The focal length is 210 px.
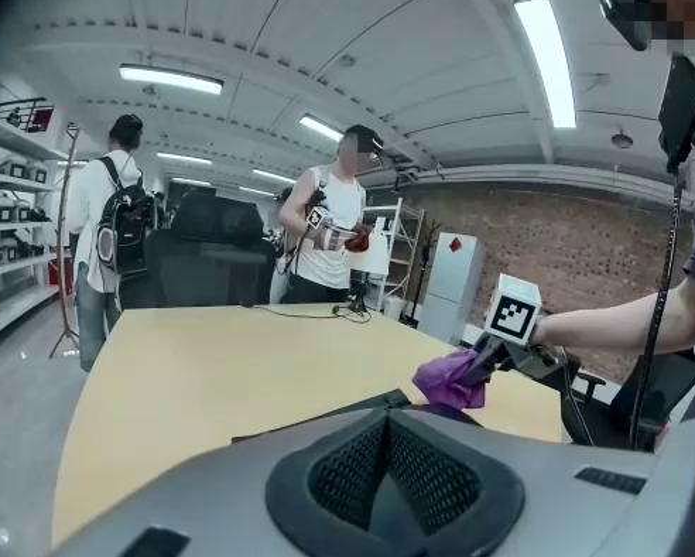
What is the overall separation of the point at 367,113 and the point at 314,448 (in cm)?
335.6

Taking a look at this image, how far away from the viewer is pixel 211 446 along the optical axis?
0.698 feet

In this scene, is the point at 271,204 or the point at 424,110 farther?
the point at 271,204

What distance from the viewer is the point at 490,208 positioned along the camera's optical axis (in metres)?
2.70

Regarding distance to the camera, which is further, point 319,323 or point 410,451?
point 319,323

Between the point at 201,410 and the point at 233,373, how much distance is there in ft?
0.37

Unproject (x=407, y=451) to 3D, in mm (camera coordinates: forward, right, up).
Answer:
(74, 25, -78)

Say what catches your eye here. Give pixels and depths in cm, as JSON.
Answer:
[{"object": "cloth", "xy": [454, 375], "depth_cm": 31.5}]

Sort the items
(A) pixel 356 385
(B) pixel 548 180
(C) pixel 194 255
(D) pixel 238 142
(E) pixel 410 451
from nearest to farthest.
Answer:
(E) pixel 410 451 < (A) pixel 356 385 < (C) pixel 194 255 < (B) pixel 548 180 < (D) pixel 238 142

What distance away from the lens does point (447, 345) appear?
70.8cm

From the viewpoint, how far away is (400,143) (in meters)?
2.94

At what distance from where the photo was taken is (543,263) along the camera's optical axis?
207.6 cm

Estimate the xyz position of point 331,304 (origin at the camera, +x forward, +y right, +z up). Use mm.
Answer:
(1036, -80, -126)

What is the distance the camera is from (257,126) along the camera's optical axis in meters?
3.39

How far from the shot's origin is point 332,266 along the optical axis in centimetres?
105.1

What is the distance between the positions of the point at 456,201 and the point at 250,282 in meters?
3.39

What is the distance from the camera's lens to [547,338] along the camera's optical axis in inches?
8.70

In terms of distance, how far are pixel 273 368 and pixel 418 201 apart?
3967mm
